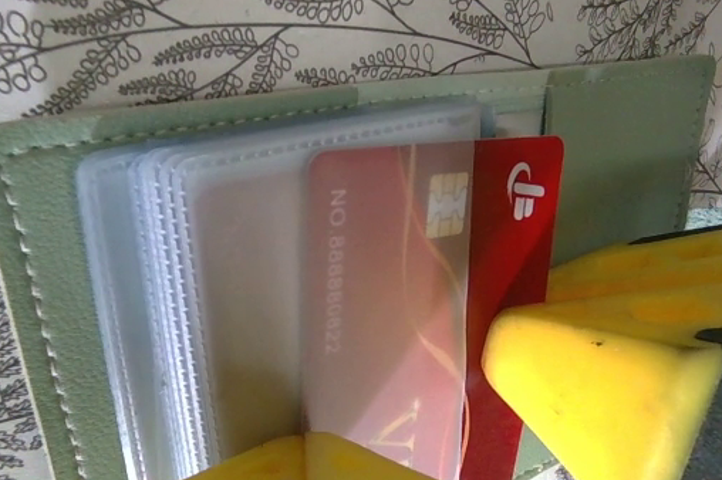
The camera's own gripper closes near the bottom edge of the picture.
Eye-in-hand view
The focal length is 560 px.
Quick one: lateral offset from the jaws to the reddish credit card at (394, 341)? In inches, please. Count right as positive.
0.6

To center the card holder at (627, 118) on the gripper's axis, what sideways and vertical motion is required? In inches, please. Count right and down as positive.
(2.9, -1.8)

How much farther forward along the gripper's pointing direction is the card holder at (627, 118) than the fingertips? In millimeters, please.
59

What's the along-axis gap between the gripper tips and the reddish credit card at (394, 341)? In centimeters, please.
1.2

